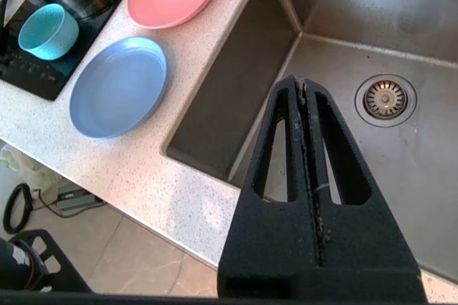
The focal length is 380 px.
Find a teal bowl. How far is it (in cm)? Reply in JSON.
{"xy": [49, 31], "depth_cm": 76.4}
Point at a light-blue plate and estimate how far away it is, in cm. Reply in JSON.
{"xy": [119, 86], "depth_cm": 67.8}
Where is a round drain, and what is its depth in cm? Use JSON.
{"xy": [386, 94], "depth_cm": 71.6}
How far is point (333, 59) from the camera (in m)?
0.786
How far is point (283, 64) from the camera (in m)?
0.815
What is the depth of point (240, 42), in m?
0.688
